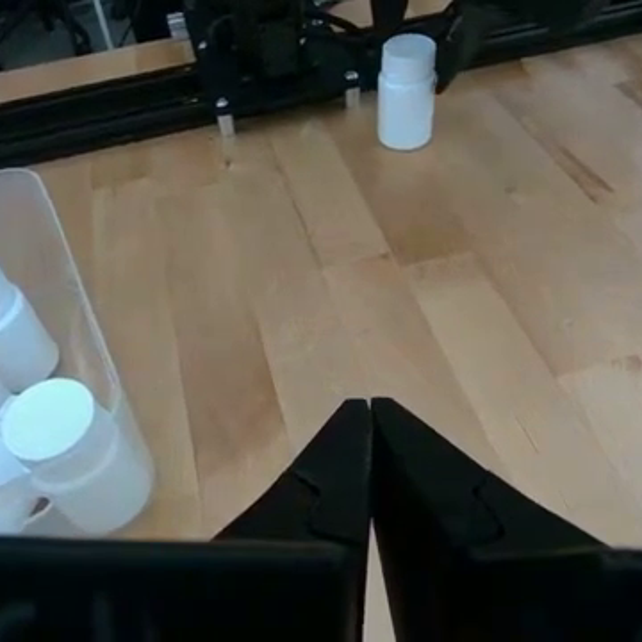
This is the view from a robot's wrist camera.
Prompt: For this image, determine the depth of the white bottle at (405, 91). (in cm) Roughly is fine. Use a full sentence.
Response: The picture puts the white bottle at (405, 91) at a depth of 40 cm.

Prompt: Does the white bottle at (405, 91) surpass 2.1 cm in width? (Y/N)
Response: Y.

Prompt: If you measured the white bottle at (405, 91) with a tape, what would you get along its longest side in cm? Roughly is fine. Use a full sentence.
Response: Along its longest axis, the white bottle at (405, 91) measures 8 cm.

